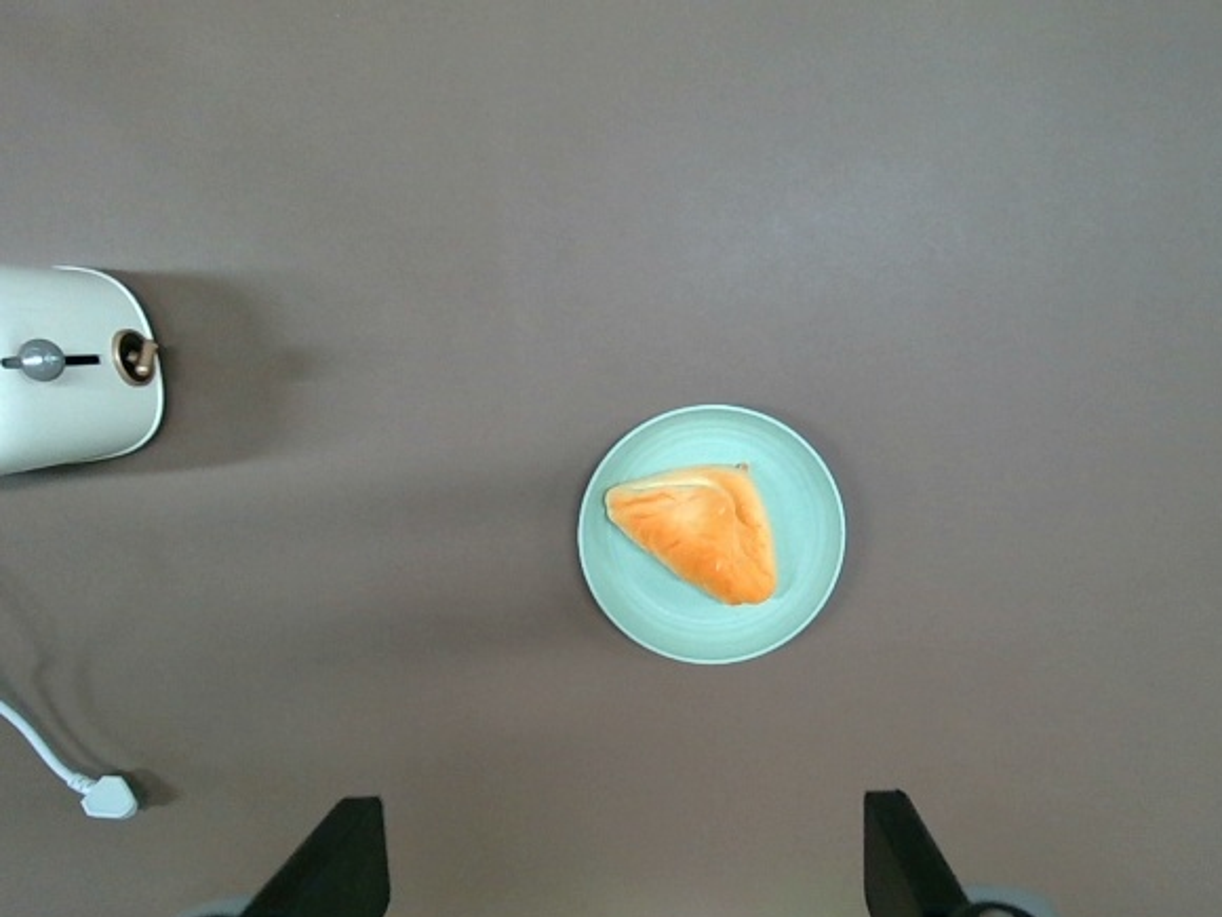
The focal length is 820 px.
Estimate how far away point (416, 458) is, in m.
0.616
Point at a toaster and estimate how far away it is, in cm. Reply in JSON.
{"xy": [74, 412], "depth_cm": 51.0}
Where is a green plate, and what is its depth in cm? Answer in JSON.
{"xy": [812, 580], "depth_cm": 62.1}
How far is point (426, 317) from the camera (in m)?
0.596
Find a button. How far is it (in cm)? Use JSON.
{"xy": [36, 359], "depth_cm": 46.1}
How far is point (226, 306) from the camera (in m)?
0.595
